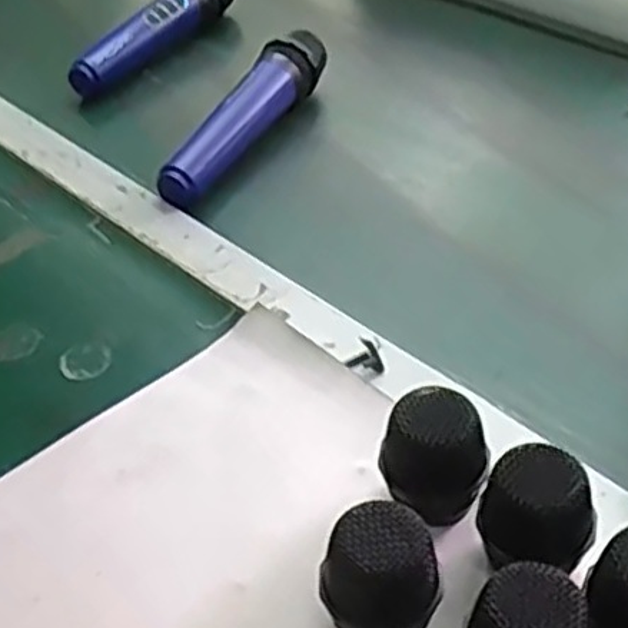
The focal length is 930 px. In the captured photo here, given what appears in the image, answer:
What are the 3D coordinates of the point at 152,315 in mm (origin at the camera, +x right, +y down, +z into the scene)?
(-95, 1, 547)

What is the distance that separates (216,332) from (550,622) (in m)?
0.272

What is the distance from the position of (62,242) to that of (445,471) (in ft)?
1.052

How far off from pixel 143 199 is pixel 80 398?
18.4 centimetres

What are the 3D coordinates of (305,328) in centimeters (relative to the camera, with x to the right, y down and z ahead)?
(-0.5, 0.8, 53.0)

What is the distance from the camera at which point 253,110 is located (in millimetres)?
691

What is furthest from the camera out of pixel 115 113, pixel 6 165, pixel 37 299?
pixel 115 113

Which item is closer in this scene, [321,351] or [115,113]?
[321,351]

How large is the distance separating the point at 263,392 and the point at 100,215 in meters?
0.203

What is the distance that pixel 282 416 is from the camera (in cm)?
48.2

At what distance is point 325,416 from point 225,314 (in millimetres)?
105

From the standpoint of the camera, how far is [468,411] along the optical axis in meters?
0.402

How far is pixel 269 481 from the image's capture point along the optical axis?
0.446 meters

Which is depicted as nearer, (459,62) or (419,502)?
(419,502)

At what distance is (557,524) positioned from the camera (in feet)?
1.208

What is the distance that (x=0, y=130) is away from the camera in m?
0.715

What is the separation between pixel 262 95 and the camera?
0.698m

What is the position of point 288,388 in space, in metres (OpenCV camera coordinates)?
(-0.014, 0.040, 0.497)

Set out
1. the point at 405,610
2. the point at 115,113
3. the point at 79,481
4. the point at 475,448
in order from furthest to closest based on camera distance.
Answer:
the point at 115,113 → the point at 79,481 → the point at 475,448 → the point at 405,610

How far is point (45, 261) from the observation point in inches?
23.21

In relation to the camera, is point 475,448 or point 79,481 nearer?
point 475,448

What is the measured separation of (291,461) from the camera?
45.5cm

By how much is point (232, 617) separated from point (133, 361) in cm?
17.9
